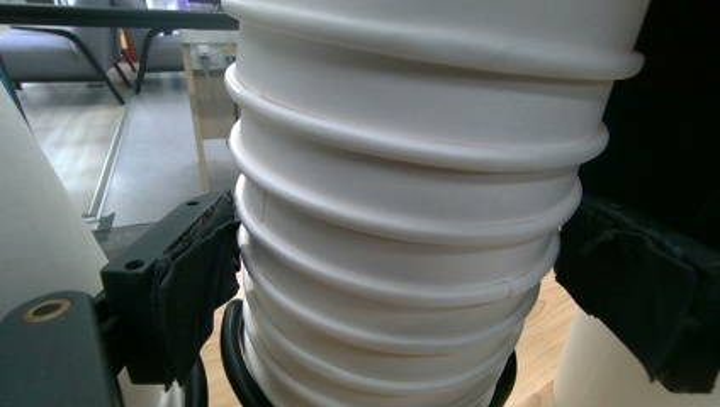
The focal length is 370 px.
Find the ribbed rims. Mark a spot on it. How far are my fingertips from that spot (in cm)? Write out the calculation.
Where the fingertips would meet: pixel (391, 227), depth ≈ 11.4 cm
Ribbed rims: pixel (408, 255), depth ≈ 5.7 cm
Forward = object depth − fingertip depth = 5.7 − 11.4 = -5.7 cm
Right of the fingertips ≈ -0.2 cm
Down from the fingertips ≈ 0.1 cm
Straight-line distance = √(forward² + right² + down²) = √((-5.7)² + (-0.2)² + 0.1²) = 5.7 cm
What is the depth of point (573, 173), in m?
0.062
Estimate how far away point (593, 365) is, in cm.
20.2
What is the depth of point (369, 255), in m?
0.058
